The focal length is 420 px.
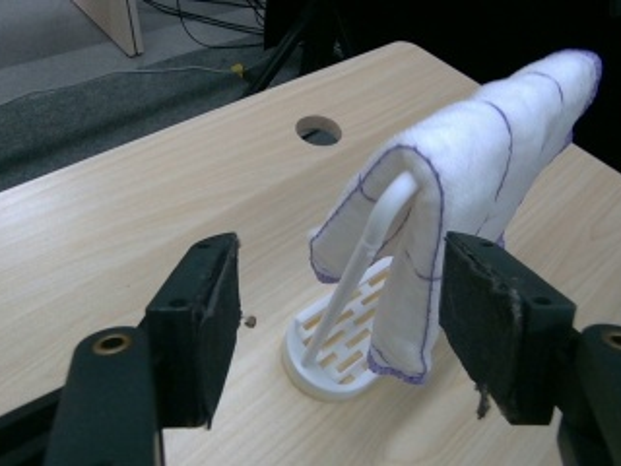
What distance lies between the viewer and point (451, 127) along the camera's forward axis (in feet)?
0.44

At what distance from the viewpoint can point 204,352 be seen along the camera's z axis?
0.07m

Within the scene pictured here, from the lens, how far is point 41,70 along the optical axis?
1.40 metres

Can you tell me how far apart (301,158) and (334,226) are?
0.24 meters

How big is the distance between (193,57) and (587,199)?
1.49 meters

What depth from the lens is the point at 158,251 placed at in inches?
12.74

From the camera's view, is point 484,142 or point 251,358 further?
point 251,358

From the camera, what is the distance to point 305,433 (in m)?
0.26

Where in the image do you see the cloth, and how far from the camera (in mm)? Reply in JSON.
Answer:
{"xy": [470, 154], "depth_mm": 134}

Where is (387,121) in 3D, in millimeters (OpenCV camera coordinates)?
(85, -124, 470)

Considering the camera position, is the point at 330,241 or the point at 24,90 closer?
the point at 330,241

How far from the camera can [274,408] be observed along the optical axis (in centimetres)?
26.7

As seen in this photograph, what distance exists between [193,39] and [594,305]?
5.522ft

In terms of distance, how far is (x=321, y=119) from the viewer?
1.506 ft

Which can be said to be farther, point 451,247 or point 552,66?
point 552,66

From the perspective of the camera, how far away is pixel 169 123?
1343 mm

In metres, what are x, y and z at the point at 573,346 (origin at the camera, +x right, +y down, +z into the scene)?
(0.043, 0.019, 0.068)

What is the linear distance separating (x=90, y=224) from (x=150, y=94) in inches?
48.56
